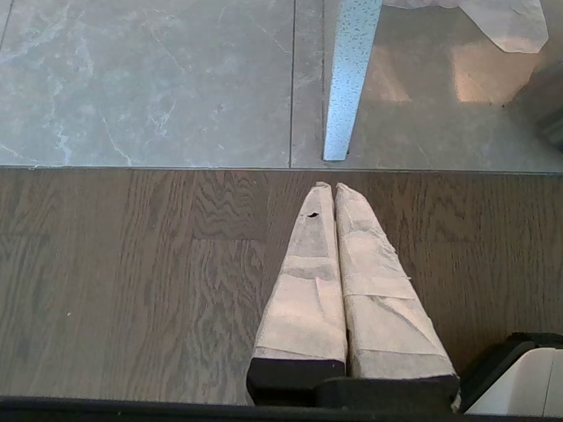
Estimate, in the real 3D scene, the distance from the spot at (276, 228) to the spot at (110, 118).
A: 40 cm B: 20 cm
A: 40 cm
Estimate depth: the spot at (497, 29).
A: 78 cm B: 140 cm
A: 78 cm
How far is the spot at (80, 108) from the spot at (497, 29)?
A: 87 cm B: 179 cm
A: 87 cm
